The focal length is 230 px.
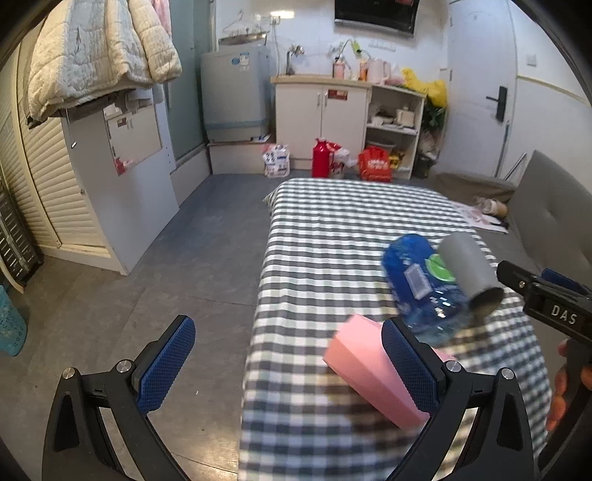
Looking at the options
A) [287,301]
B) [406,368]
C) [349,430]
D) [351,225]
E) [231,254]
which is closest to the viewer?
[406,368]

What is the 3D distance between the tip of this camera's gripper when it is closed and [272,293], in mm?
119

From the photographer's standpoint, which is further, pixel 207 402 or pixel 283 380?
pixel 207 402

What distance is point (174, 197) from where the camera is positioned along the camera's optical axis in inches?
52.29

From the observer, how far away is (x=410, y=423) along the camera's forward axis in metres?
0.108

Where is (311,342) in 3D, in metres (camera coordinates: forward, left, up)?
(0.204, -0.022, -0.084)

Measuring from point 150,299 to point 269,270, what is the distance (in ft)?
2.734

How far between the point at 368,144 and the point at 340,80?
59.0 centimetres

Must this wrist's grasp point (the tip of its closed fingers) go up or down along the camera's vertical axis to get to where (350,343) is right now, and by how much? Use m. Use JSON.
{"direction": "down", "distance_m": 0.031}

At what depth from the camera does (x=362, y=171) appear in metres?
1.621

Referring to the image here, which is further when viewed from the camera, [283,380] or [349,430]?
[283,380]

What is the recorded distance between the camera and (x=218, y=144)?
5.467 feet

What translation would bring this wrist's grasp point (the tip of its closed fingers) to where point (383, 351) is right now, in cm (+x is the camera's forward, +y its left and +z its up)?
(0.9, -6.7, -3.4)

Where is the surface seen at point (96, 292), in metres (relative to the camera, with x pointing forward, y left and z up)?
(0.849, 0.986, -0.202)

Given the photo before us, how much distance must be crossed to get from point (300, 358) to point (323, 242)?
169mm

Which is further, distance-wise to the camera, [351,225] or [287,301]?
[351,225]

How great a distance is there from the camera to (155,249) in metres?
1.094

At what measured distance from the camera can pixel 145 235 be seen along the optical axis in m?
1.083

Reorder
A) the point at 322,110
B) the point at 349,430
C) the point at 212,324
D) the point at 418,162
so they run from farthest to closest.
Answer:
the point at 418,162
the point at 322,110
the point at 212,324
the point at 349,430

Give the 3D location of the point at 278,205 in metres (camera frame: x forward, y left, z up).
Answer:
(0.387, 0.016, 0.082)

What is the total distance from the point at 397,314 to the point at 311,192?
0.281 m

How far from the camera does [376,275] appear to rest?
26.6 cm

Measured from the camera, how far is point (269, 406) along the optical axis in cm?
15.8

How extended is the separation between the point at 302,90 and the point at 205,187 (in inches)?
41.86

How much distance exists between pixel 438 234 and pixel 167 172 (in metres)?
1.413

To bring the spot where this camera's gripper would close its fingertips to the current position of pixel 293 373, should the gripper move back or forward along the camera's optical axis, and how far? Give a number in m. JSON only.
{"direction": "forward", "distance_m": 0.050}

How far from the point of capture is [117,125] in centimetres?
70.1
